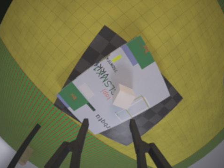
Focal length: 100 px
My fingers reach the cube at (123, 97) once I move 25mm to the right, 29mm up and 34mm forward.
